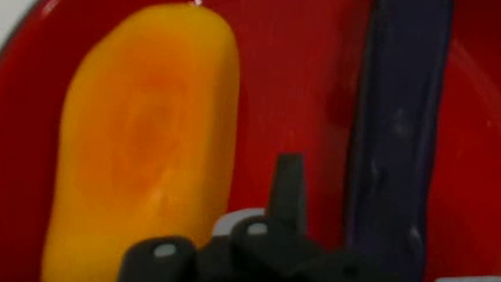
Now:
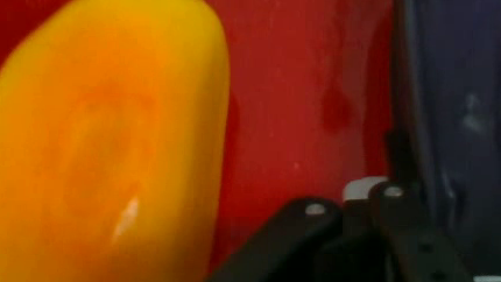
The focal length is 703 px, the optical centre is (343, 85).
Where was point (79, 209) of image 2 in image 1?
[137, 160]
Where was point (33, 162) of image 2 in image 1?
[104, 130]
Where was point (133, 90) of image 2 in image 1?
[170, 80]
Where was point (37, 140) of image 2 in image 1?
[107, 115]
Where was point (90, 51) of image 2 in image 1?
[140, 54]
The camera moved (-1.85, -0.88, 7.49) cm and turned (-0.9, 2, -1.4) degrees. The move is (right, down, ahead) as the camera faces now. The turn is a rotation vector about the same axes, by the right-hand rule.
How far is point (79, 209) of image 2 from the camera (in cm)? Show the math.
In image 1: (137, 160)
Lens distortion: small
Corrected for the turn = (137, 160) rotated by (0.9, -2, 1.4) degrees = (109, 144)
Disparity in y = 144 - 209 = -65 px
Pixels from centre = 144 - 85 = 59 px
Depth = (focal length × move down - pixels from centre × move ahead) / disparity = (703 × (-0.88) - 59 × 7.49) / (-65) = (-618.64 - 441.91) / (-65) = -1060.55 / (-65) = 16.3 cm
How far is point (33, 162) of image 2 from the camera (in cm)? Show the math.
In image 1: (104, 130)
Lens distortion: small
Corrected for the turn = (104, 130) rotated by (0.9, -2, 1.4) degrees = (76, 113)
Disparity in y = 113 - 162 = -49 px
Pixels from centre = 113 - 85 = 28 px
Depth = (focal length × move down - pixels from centre × move ahead) / disparity = (703 × (-0.88) - 28 × 7.49) / (-49) = (-618.64 - 209.72) / (-49) = -828.36 / (-49) = 16.9 cm
